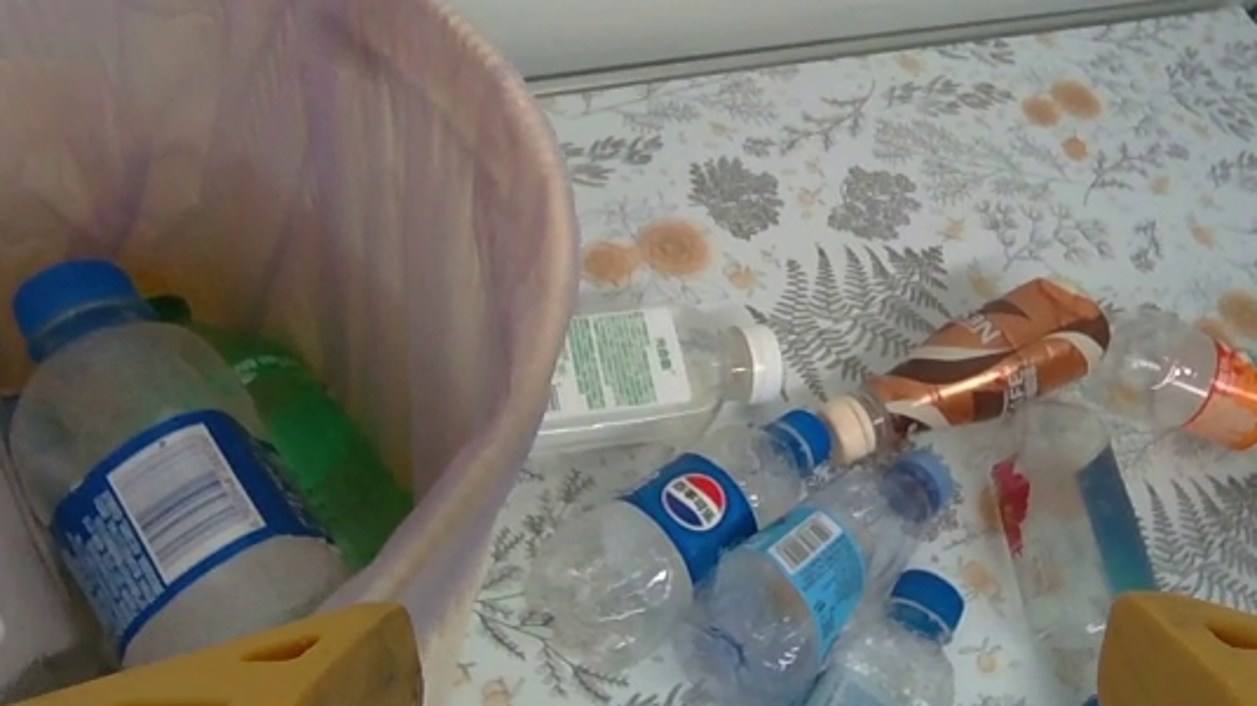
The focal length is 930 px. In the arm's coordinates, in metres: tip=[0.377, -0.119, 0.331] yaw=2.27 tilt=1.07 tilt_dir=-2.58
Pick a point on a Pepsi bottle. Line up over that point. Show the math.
Pepsi bottle: pixel (669, 524)
Spot straight below the gripper: below the picture
Offset right in the picture ≈ 0.027 m
Offset up in the picture ≈ 0.116 m
Picture right, in the arm's axes = (cos(yaw), sin(yaw)) = (cos(2.27), sin(2.27)) = (-0.644, 0.765)
Picture up, in the arm's axes = (-sin(yaw), cos(yaw)) = (-0.765, -0.644)
Move = offset right × picture right + offset up × picture up = 0.027 × (-0.644, 0.765) + 0.116 × (-0.765, -0.644) = (-0.106, -0.054) m
Target = tip + move = (0.377, -0.119) + (-0.106, -0.054) = (0.271, -0.173) m
Distance to move = √((-0.106)² + (-0.054)²) = 0.119 m
Lined up to begin with (within 0.02 m)? 0.119 ≥ 0.02, so no
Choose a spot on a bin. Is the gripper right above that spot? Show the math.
Bin: pixel (479, 205)
Spot straight below the gripper: below the picture
Offset right in the picture ≈ -0.043 m
Offset up in the picture ≈ 0.091 m
Picture right, in the arm's axes = (cos(yaw), sin(yaw)) = (cos(2.27), sin(2.27)) = (-0.644, 0.765)
Picture up, in the arm's axes = (-sin(yaw), cos(yaw)) = (-0.765, -0.644)
Move = offset right × picture right + offset up × picture up = -0.043 × (-0.644, 0.765) + 0.091 × (-0.765, -0.644) = (-0.042, -0.091) m
Target = tip + move = (0.377, -0.119) + (-0.042, -0.091) = (0.335, -0.210) m
Distance to move = √((-0.042)² + (-0.091)²) = 0.100 m
Lined up (within 0.02 m)? 0.100 ≥ 0.02, so no
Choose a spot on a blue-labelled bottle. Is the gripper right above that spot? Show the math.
Blue-labelled bottle: pixel (153, 498)
Spot straight below the gripper: below the picture
Offset right in the picture ≈ -0.118 m
Offset up in the picture ≈ 0.064 m
Picture right, in the arm's axes = (cos(yaw), sin(yaw)) = (cos(2.27), sin(2.27)) = (-0.644, 0.765)
Picture up, in the arm's axes = (-sin(yaw), cos(yaw)) = (-0.765, -0.644)
Move = offset right × picture right + offset up × picture up = -0.118 × (-0.644, 0.765) + 0.064 × (-0.765, -0.644) = (0.027, -0.131) m
Target = tip + move = (0.377, -0.119) + (0.027, -0.131) = (0.404, -0.250) m
Distance to move = √(0.027² + (-0.131)²) = 0.134 m
Lined up (within 0.02 m)? 0.134 ≥ 0.02, so no
